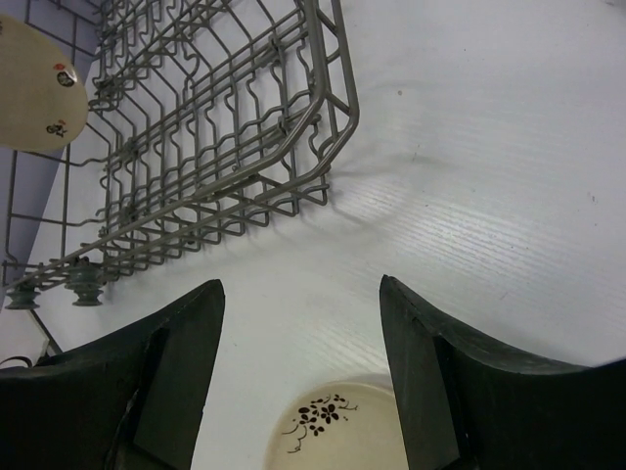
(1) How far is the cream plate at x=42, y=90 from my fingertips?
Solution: around 45.0 cm
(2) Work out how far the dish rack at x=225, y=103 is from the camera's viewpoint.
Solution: around 36.0 cm
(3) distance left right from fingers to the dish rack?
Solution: left 7.7 cm
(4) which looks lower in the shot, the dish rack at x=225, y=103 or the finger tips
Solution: the finger tips
